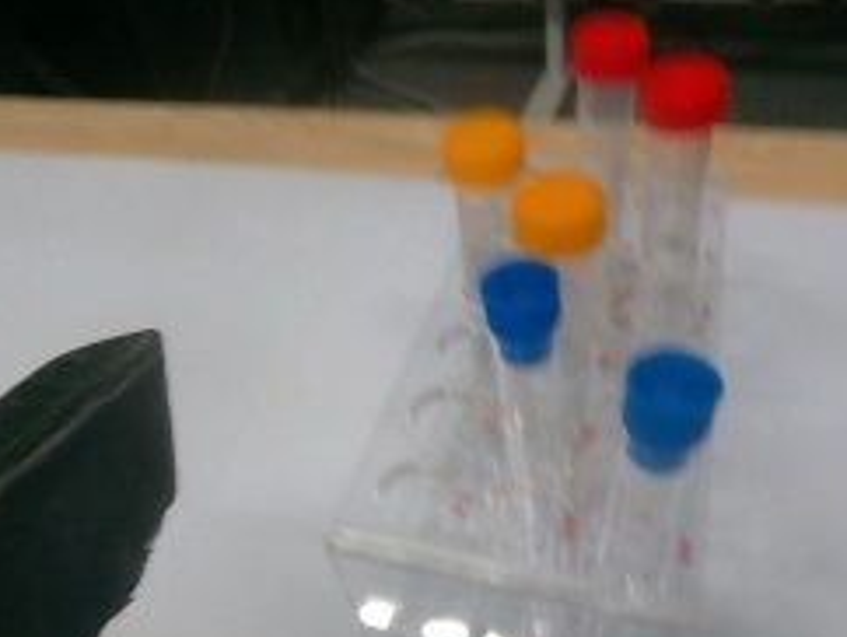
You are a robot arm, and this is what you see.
<question>Could you figure out which of the blue cap at <516, 285> and the red cap at <687, 85> is farther away?</question>
<answer>red cap</answer>
<question>From the blue cap at <516, 285>, how far is the red cap at <687, 85> (millimetres)? Just the number.</question>
<answer>73</answer>
<question>Figure out the length of the blue cap at <516, 285>. Measure in millimetres. Just the number.</question>
<answer>21</answer>
<question>Give me the width of the blue cap at <516, 285>, please. Measure in millimetres. Just the number.</question>
<answer>14</answer>
